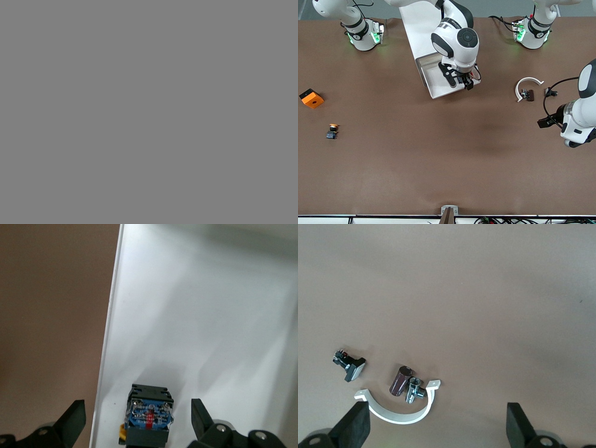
Sideways, where's the metal fitting at x=415, y=390 compared to the fingertips? (Unit: cm)
6.8 left
Along the line the hand is pointing, how far ahead of the fingertips does the metal fitting at x=415, y=390 lie? (Unit: cm) Leave out the unit.
31.8
